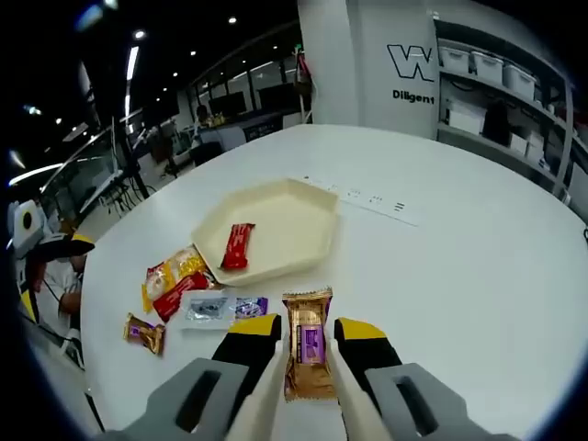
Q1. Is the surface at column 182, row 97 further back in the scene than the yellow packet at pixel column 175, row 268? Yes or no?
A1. Yes

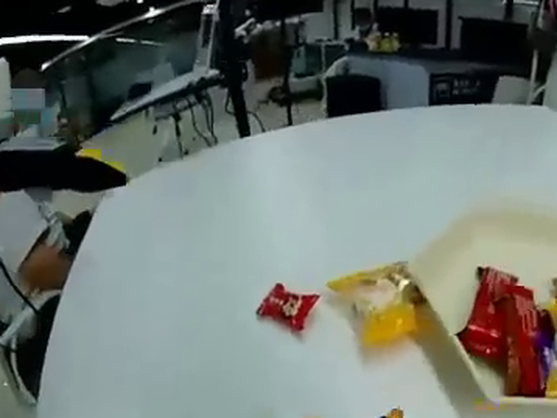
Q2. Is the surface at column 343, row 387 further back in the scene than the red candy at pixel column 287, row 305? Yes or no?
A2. No

